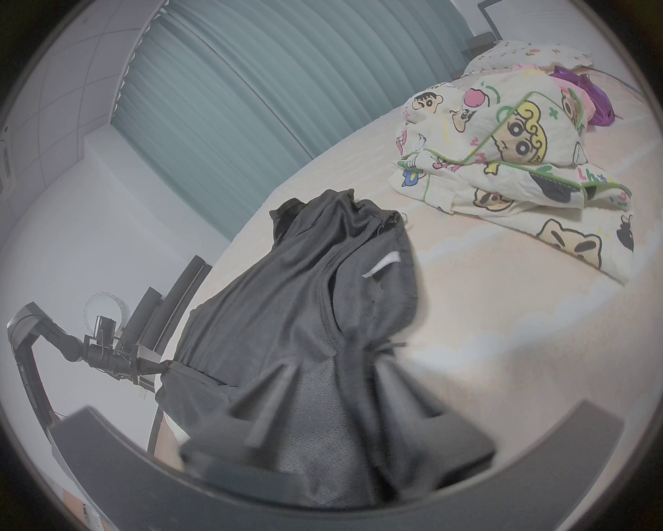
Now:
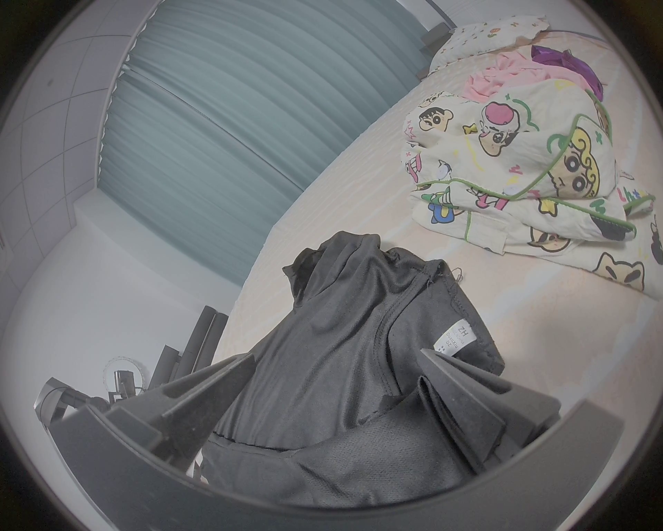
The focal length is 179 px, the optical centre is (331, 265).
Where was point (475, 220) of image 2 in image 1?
[433, 182]
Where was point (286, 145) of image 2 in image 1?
[305, 111]
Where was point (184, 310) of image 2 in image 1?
[174, 256]
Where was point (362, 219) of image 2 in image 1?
[350, 183]
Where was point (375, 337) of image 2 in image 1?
[326, 266]
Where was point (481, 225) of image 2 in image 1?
[437, 186]
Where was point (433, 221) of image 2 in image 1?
[403, 185]
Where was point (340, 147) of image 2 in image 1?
[358, 125]
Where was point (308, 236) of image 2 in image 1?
[303, 194]
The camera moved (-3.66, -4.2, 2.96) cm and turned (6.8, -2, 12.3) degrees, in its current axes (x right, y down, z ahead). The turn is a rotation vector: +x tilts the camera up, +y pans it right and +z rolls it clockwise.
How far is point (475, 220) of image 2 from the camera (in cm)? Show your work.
Same point in image 1: (433, 182)
Lens distortion: too large to triangulate
Estimated depth ≈ 12.4 cm
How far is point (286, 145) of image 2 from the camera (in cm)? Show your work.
Same point in image 1: (305, 111)
Lens distortion: too large to triangulate
Estimated depth ≈ 123.6 cm
